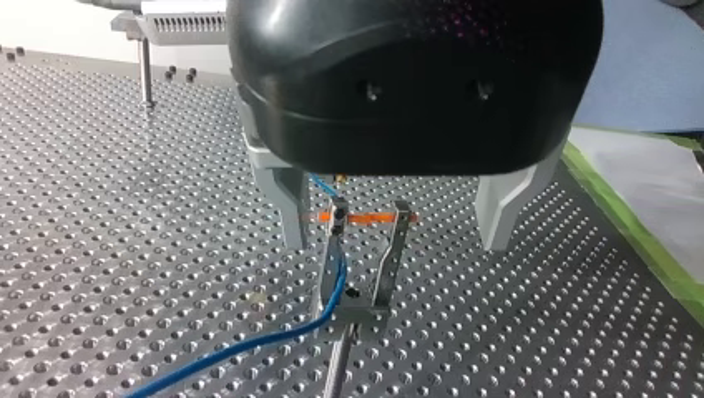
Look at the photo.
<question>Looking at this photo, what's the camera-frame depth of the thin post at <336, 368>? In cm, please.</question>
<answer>22.9 cm.</answer>
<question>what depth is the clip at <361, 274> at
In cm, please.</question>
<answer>Around 41.7 cm.</answer>
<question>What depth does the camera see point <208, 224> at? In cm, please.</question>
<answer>Maybe 44.3 cm.</answer>
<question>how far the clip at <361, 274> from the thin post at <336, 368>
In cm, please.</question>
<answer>It's about 19.0 cm.</answer>
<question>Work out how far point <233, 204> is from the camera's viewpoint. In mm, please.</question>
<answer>Somewhere near 476 mm.</answer>
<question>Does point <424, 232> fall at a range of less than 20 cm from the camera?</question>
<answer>No</answer>
